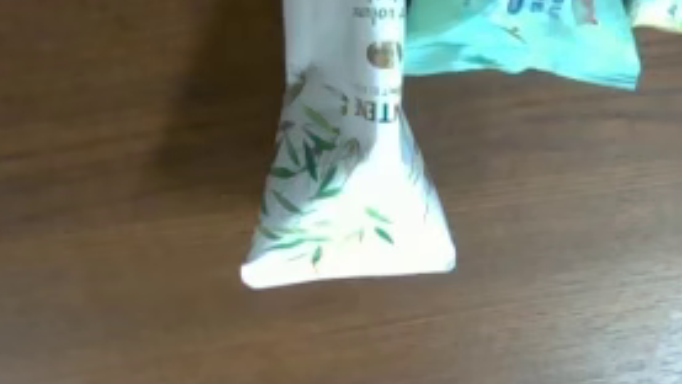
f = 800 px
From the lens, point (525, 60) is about 27 cm away.
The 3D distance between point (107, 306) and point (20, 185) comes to 5 cm.
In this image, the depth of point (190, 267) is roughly 31 cm.
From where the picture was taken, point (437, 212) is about 28 cm away.
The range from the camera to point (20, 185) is 29 cm.
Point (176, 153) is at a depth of 30 cm.
